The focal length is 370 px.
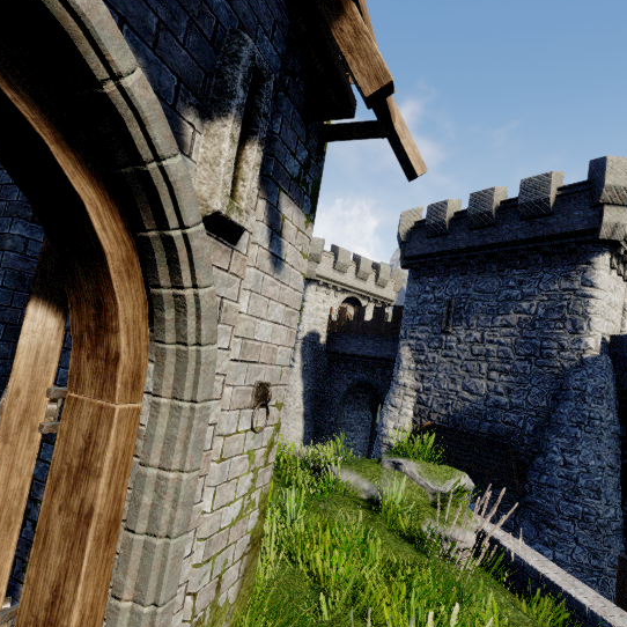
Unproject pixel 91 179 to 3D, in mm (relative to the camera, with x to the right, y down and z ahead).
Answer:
(-1040, -627, 1839)

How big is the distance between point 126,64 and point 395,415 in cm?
2029

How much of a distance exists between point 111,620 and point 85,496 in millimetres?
706

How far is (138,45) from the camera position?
1.93 m

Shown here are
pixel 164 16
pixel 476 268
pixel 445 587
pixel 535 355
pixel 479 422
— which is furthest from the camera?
pixel 476 268

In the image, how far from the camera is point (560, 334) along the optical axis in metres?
14.7

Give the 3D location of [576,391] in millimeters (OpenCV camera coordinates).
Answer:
(10171, 3032, 13589)

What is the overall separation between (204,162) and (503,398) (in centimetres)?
1708

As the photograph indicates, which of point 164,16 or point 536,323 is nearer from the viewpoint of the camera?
point 164,16

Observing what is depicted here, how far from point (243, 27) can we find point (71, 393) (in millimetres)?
2639

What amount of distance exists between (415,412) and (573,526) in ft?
27.2

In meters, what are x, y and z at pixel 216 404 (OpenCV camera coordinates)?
(-0.70, 0.68, 2.76)

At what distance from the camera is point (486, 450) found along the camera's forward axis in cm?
1566

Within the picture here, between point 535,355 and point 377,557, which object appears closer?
point 377,557

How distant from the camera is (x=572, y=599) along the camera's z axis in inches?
190

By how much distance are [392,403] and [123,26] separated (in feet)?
66.3

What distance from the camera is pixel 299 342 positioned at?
2968cm

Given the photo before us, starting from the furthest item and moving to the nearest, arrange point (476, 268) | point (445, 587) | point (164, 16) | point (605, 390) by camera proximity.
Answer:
point (476, 268), point (605, 390), point (445, 587), point (164, 16)

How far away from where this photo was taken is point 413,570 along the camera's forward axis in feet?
15.0

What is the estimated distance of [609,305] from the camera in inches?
571

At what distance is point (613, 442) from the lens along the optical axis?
42.4 ft

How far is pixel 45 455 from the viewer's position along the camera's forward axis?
382 cm

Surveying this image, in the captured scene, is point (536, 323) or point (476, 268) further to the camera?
point (476, 268)
